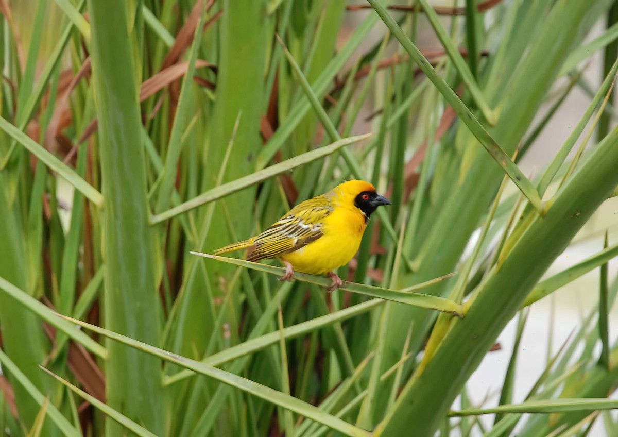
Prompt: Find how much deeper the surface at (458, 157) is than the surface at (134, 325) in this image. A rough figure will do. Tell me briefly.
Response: Looks like 13 centimetres.

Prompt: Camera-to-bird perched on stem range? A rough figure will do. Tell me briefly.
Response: Approximately 77 centimetres.

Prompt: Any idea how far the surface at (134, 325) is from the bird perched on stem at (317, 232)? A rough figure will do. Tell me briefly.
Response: Approximately 15 centimetres.

